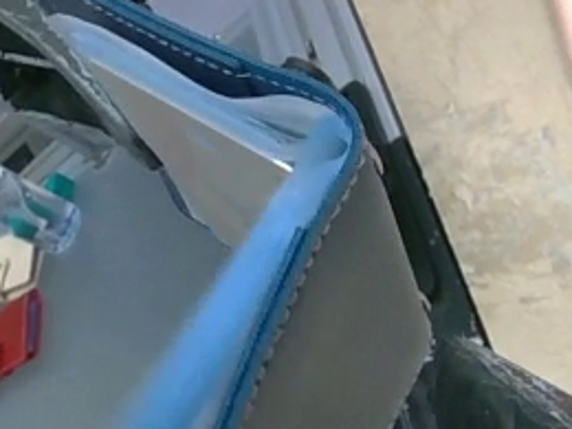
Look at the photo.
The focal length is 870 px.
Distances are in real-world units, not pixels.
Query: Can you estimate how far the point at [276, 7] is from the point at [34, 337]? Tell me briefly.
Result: ~15.0 inches
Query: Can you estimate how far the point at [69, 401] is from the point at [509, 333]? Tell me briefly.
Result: ~16.2 inches
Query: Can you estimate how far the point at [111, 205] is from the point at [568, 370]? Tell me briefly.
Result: ~19.3 inches
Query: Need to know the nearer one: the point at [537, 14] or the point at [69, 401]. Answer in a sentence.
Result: The point at [537, 14] is closer to the camera.
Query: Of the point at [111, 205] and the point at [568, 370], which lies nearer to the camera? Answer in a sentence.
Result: The closer one is the point at [568, 370].
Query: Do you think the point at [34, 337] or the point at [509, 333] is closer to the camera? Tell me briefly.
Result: Closer: the point at [509, 333]
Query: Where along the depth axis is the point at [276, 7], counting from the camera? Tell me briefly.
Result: About 30.8 inches from the camera.
